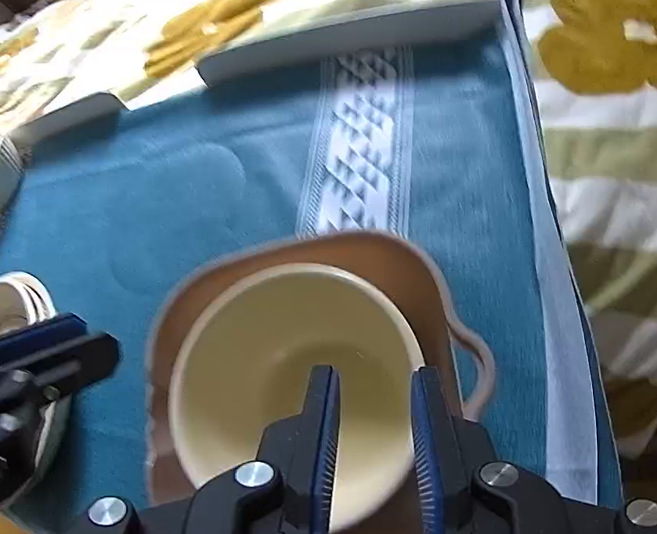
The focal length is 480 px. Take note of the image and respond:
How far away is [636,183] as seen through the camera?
40.6 cm

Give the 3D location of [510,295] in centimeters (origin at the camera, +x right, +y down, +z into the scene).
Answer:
(9.3, 1.5, 23.5)

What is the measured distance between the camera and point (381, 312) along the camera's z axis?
0.190 metres

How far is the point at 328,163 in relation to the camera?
317 mm

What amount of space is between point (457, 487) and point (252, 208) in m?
0.276

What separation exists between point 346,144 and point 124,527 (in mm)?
286

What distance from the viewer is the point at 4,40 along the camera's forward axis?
1.184 m

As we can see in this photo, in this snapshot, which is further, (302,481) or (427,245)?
(427,245)

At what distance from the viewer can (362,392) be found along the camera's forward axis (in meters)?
0.207

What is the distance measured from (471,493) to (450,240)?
0.656 ft

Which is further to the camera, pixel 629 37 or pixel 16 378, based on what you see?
pixel 629 37

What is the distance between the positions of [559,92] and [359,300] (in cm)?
43.1

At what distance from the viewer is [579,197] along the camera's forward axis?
1.410ft

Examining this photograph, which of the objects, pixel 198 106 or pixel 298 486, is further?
pixel 198 106

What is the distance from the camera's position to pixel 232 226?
328 mm

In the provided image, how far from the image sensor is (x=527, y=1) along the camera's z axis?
0.547 meters

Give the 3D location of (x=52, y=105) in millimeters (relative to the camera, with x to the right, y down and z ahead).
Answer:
(-646, -366, 935)
